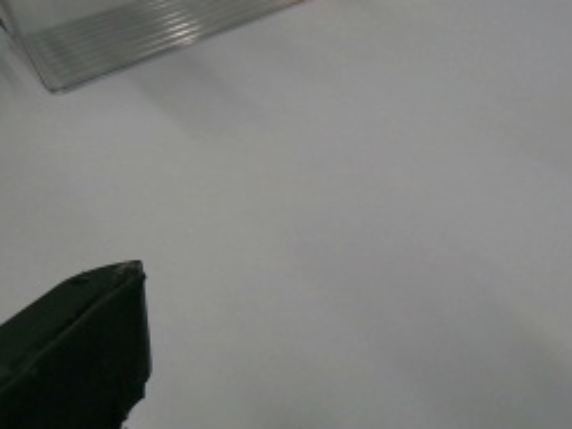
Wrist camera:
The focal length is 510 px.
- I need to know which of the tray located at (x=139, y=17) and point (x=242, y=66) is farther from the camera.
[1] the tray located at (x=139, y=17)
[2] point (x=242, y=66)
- 1
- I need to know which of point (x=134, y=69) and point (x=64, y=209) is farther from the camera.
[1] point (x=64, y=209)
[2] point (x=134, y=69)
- 2
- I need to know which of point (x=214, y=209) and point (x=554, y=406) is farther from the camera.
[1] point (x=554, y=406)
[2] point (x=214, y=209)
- 2
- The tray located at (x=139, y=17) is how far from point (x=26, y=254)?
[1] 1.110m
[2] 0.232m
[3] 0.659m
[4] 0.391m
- 2
